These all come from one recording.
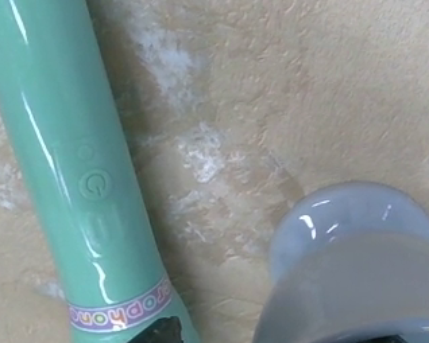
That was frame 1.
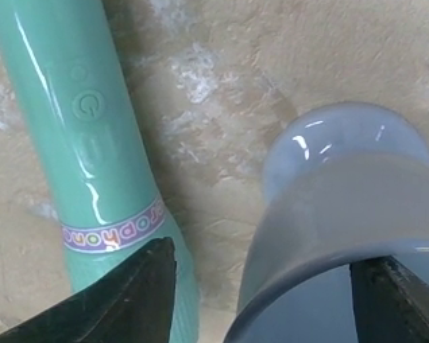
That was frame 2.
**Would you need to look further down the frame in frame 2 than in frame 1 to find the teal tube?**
no

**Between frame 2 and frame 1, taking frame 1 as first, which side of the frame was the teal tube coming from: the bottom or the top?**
the bottom

